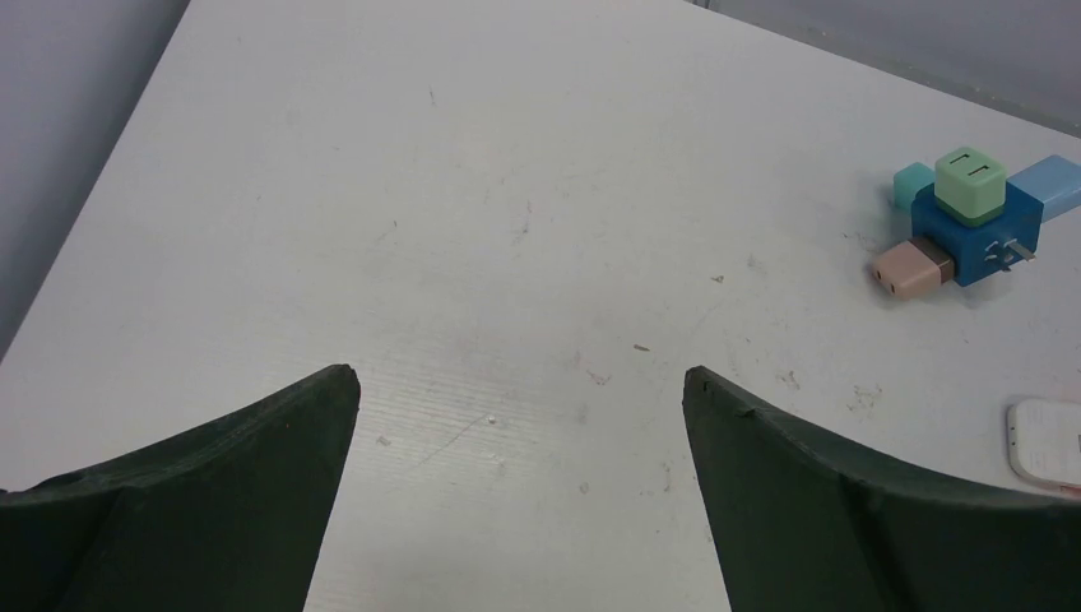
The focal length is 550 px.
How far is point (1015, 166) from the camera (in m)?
0.560
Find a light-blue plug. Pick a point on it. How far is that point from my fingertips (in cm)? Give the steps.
Where the fingertips would meet: pixel (518, 375), depth: about 14.9 cm
Light-blue plug: pixel (1048, 179), depth: about 41.2 cm
Forward = object depth - fingertip depth = 41.2 - 14.9 = 26.3 cm
Right of the fingertips: about 39.1 cm
Down from the fingertips: about -11.8 cm
Total distance = sqrt(forward^2 + right^2 + down^2) = sqrt(26.3^2 + 39.1^2 + (-11.8)^2) = 48.6 cm
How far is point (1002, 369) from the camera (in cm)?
47.9
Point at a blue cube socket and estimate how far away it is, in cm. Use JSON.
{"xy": [970, 242], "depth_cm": 41.0}
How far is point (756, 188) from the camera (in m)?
0.481
